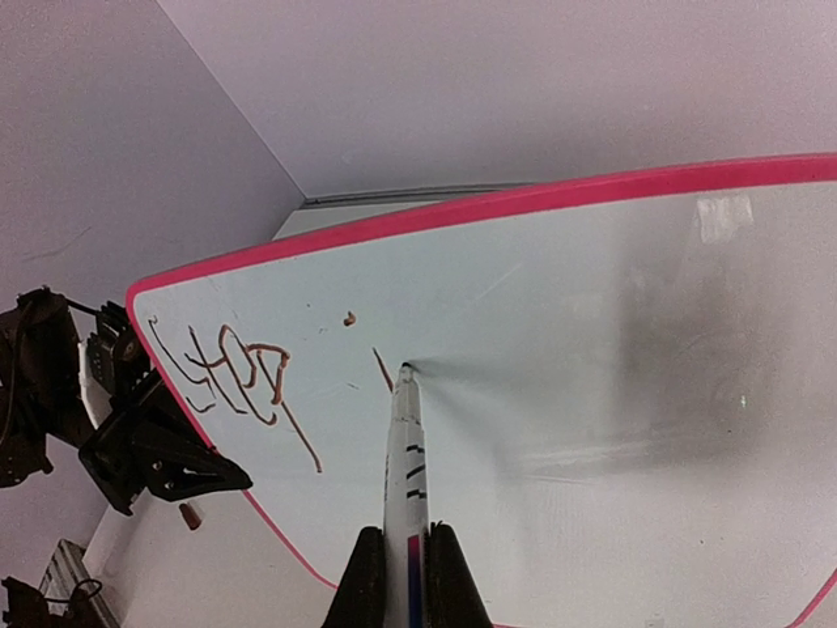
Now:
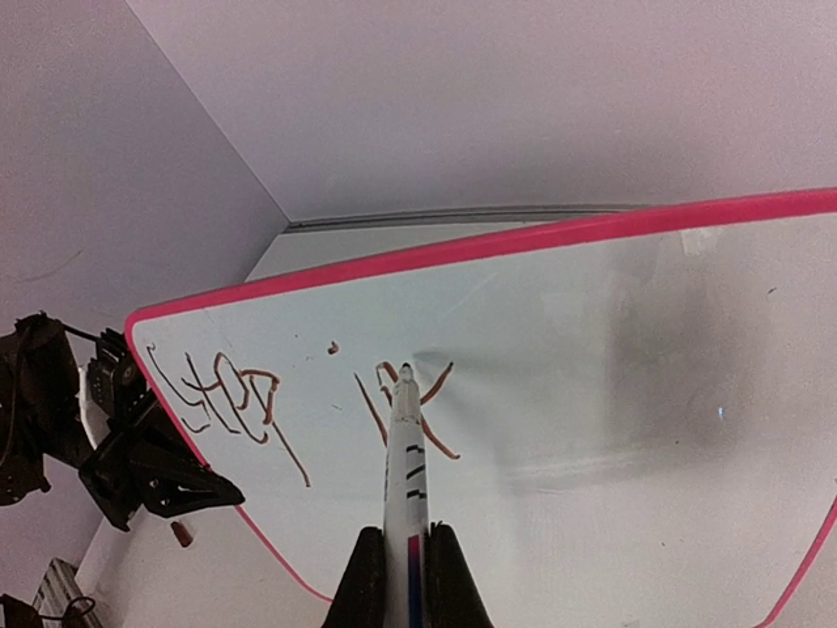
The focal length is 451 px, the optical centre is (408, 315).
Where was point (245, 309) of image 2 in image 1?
[251, 276]
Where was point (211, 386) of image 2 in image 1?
[216, 362]
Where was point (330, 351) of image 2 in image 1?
[346, 322]
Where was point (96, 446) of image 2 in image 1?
[97, 426]
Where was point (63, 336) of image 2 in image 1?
[66, 311]
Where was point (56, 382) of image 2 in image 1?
[58, 359]
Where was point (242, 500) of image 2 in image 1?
[250, 485]
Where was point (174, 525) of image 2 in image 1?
[182, 507]
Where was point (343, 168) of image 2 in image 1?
[360, 142]
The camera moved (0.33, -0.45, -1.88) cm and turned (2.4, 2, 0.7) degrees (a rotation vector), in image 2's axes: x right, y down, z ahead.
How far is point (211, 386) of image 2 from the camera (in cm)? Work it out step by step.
Same point in image 1: (216, 362)
Lens distortion: too large to triangulate
Depth by eye ≈ 21.2 cm
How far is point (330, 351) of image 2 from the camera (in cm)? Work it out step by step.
Same point in image 1: (346, 322)
Lens distortion: small
Corrected for the turn = (346, 322) rotated by (-2.4, -2, -0.7) degrees = (330, 342)
Parallax in y = 342 − 351 = -9 px, too small to triangulate
Depth by eye ≈ 16.8 cm
